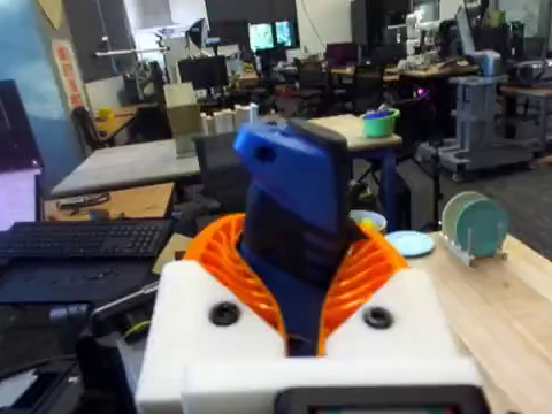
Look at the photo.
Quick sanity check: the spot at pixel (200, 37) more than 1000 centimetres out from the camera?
no
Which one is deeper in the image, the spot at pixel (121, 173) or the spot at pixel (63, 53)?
the spot at pixel (63, 53)
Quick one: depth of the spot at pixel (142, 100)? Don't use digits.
five hundred thirty-four centimetres
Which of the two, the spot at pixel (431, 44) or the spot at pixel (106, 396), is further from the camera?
the spot at pixel (431, 44)
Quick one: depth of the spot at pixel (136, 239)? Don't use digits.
one hundred six centimetres
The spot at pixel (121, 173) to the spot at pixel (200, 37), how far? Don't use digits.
three hundred forty-three centimetres
